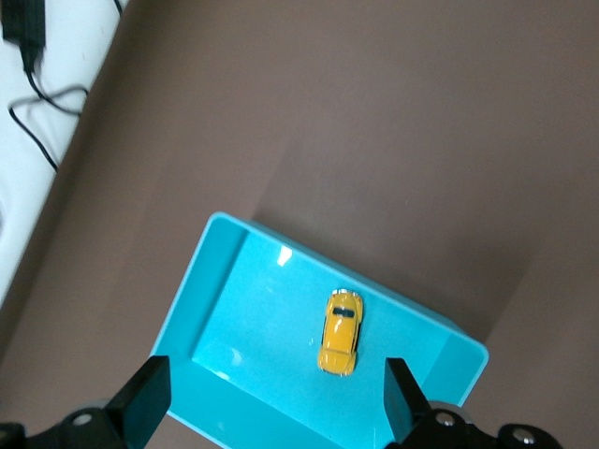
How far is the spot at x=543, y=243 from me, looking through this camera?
The spot at x=543, y=243 sits about 16.8in away.
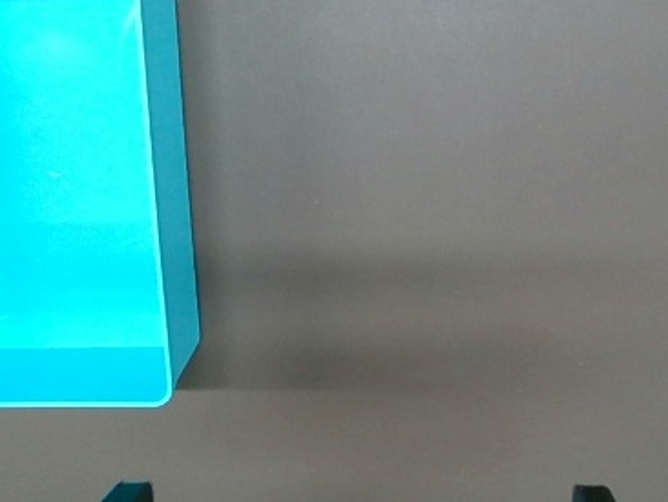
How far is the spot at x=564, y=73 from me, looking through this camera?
The spot at x=564, y=73 sits about 21.6in away.
